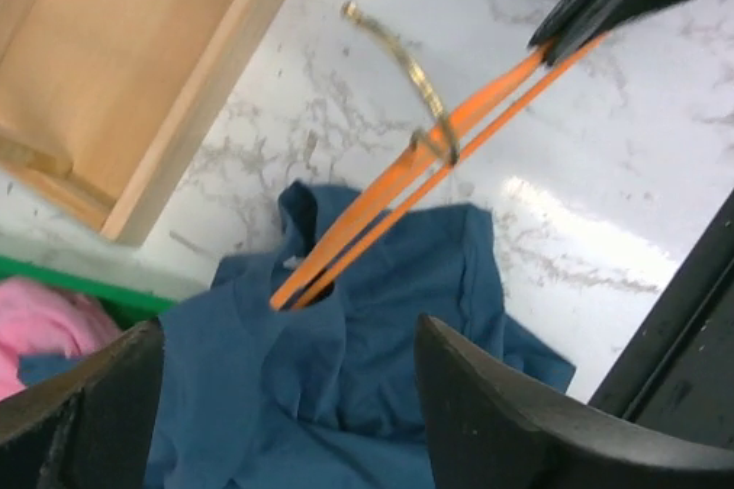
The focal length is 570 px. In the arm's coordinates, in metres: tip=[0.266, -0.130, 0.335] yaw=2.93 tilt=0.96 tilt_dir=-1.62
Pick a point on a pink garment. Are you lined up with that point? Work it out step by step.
Pink garment: pixel (19, 318)
Going straight down, the gripper lands at: (382, 304)
Offset right in the image ≈ -0.303 m
Offset up in the image ≈ -0.012 m
Image right, in the arm's axes = (cos(yaw), sin(yaw)) = (cos(2.93), sin(2.93)) = (-0.978, 0.210)
Image up, in the arm's axes = (-sin(yaw), cos(yaw)) = (-0.210, -0.978)
Move = offset right × image right + offset up × image up = -0.303 × (-0.978, 0.210) + (-0.012) × (-0.210, -0.978) = (0.299, -0.052) m
Target = tip + move = (0.266, -0.130) + (0.299, -0.052) = (0.565, -0.182) m
Length of the move = √(0.299² + (-0.052)²) = 0.303 m
Lined up (within 0.02 m)? 0.303 ≥ 0.02, so no
